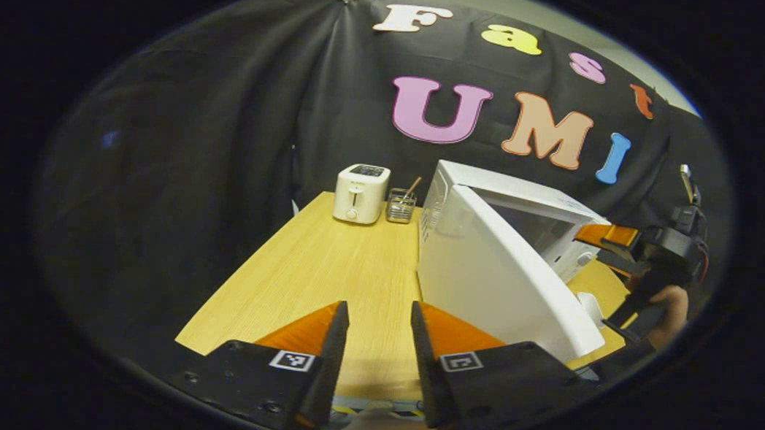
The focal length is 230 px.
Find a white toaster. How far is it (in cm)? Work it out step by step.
Pixel: (361, 193)
Edges: (335, 189), (383, 197)
Size in the image = sqrt((383 - 335)^2 + (197 - 189)^2) = 49 px
Real size: about 12.5 cm
Depth = focal length * real size / size in the image = 230 * 12.5 / 49 = 58.7 cm
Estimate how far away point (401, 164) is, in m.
0.745
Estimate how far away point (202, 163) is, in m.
0.380
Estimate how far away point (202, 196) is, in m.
0.412
